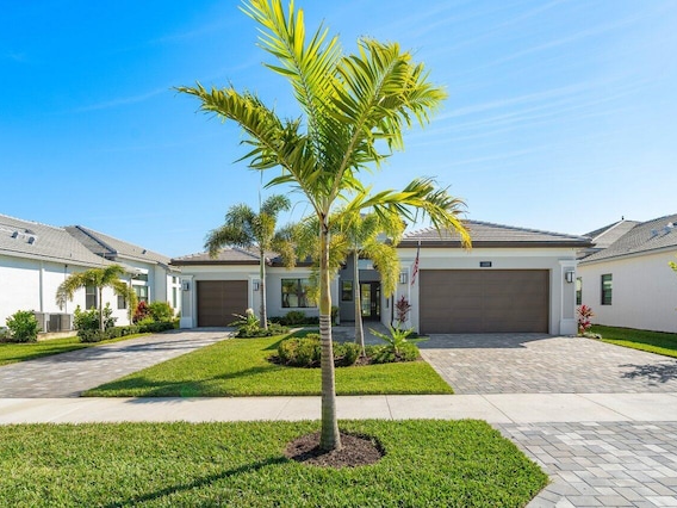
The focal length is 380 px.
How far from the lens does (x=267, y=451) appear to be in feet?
14.0

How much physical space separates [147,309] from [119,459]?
19911 millimetres

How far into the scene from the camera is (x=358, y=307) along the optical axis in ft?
32.4

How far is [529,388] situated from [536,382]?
0.55 m

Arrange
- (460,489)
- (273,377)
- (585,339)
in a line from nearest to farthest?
1. (460,489)
2. (273,377)
3. (585,339)

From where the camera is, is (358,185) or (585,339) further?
(585,339)

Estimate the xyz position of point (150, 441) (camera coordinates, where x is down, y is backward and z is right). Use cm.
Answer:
(227, -468, -226)

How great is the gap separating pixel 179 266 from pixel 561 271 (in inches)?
672

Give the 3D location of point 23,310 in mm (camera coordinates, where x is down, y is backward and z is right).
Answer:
(2311, -16071, -12842)

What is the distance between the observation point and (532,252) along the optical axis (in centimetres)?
1433

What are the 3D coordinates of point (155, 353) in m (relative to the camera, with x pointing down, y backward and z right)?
(2.98, -11.62, -5.47)

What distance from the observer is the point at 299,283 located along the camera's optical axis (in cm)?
1983

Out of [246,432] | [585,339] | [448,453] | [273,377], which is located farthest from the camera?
[585,339]

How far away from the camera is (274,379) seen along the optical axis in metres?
7.62

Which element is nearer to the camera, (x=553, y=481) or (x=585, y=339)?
(x=553, y=481)

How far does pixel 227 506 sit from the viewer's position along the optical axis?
127 inches

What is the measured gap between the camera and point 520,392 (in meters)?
6.57

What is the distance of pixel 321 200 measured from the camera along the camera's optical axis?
4.65 meters

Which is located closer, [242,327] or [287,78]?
[287,78]

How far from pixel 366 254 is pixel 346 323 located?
924 cm

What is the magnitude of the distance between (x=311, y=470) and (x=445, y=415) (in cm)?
249

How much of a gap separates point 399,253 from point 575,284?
6844mm

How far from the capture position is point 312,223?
892cm
